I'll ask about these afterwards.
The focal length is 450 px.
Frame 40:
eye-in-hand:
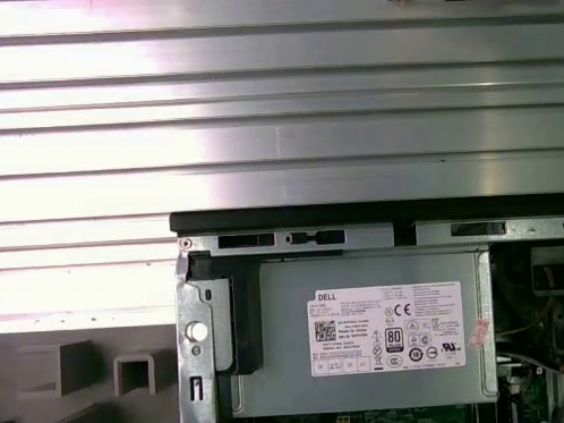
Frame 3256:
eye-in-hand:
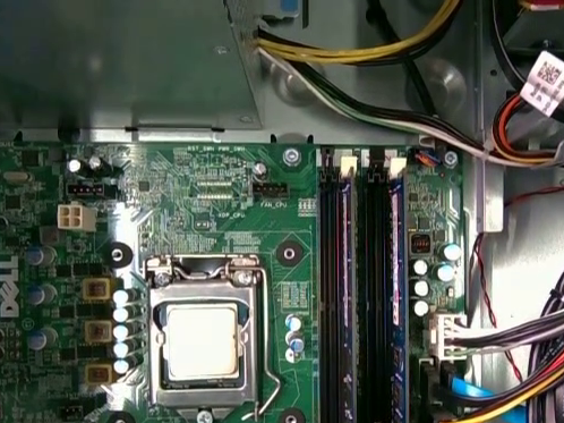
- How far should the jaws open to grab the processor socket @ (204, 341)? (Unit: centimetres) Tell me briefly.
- Looks like 3.1 centimeters.
